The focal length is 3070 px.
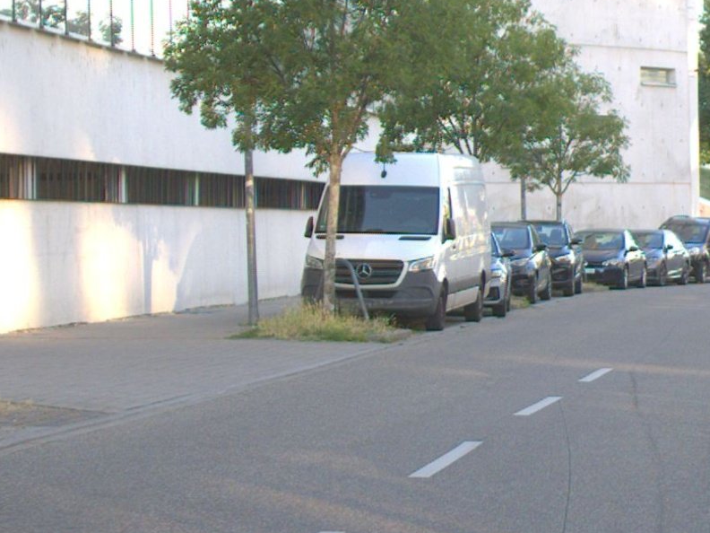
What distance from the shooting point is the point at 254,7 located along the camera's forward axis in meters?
40.7

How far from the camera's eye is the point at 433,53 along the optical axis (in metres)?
38.9

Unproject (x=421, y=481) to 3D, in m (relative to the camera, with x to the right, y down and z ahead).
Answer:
(0.39, 1.26, 18.15)

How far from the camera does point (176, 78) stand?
4834 centimetres

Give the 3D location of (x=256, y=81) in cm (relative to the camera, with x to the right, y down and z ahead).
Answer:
(-128, -240, 4003)

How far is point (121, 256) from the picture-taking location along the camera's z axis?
44733 mm

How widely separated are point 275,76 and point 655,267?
34669mm

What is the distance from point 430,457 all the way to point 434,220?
25.1 meters

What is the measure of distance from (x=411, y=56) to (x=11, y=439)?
18.2m

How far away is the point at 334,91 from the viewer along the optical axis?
129 ft

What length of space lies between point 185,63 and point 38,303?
9808 millimetres

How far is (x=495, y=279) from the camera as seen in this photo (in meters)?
45.9

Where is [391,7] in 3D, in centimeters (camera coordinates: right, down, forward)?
(48, -339, 4060)

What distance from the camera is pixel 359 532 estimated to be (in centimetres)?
1528

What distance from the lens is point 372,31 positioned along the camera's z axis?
39.1 metres

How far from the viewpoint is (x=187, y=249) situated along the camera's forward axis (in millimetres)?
48953
